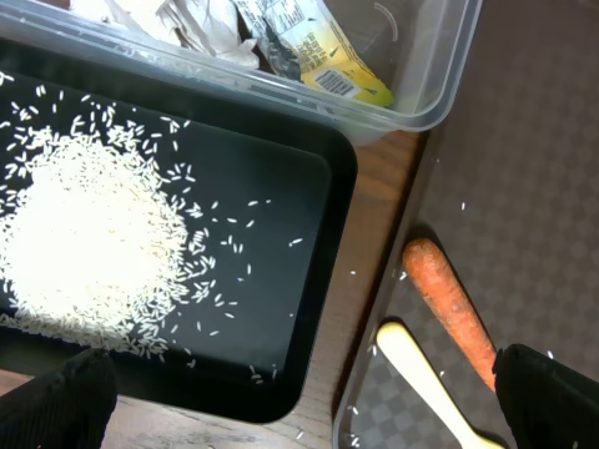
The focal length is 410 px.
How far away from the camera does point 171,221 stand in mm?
278

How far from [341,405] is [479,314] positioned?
0.121 meters

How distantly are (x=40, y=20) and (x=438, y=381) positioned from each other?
1.061ft

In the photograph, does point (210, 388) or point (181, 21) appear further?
point (210, 388)

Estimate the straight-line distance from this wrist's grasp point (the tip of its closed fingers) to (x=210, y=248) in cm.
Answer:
19.5

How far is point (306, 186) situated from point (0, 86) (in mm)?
216

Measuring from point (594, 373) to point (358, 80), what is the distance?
0.922 feet

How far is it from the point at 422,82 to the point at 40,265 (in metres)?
0.270

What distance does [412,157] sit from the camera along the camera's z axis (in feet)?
0.971

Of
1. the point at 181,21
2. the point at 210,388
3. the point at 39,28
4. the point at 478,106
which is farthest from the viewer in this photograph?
the point at 478,106

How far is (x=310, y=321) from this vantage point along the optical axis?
0.895ft

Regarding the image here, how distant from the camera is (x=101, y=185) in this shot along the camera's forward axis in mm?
275

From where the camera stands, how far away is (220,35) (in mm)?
253

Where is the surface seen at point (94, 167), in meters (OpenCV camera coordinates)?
(-0.139, -0.038, 0.274)

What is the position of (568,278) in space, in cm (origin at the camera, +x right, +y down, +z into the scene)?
(20.3, 4.1, 30.2)

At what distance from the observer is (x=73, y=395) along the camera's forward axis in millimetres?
82

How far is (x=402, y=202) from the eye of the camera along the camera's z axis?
0.295m

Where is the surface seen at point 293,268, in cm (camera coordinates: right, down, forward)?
(-0.4, 3.1, 28.5)

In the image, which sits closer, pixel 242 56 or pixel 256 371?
pixel 242 56

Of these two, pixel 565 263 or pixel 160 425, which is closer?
pixel 160 425

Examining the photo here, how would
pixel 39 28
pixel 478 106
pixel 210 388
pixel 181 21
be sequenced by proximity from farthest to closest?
pixel 478 106 → pixel 210 388 → pixel 181 21 → pixel 39 28

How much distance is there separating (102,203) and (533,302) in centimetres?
31.7

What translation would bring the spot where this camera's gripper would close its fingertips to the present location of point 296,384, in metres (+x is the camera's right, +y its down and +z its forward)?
(-0.002, 0.069, 0.164)

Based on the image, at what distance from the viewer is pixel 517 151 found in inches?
11.83

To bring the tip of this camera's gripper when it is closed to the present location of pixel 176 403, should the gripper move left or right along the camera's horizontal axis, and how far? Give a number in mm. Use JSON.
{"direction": "left", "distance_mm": 74}

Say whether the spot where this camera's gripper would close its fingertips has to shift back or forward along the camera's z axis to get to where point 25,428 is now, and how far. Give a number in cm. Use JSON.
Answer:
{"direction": "back", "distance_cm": 2.6}

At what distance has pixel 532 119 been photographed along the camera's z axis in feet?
0.991
